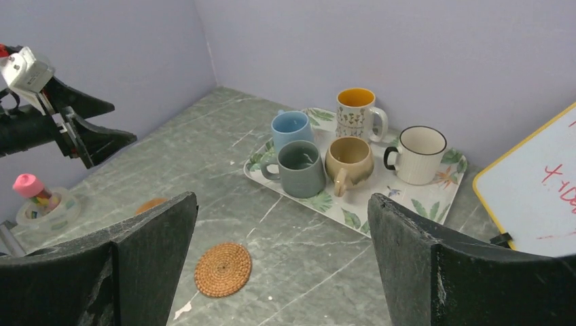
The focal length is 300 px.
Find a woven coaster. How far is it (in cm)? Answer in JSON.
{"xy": [223, 269], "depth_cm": 54.6}
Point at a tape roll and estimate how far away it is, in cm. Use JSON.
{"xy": [41, 204], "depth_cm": 63.9}
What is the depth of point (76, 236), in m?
0.649
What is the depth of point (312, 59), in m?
0.770
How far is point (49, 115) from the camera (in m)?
0.386
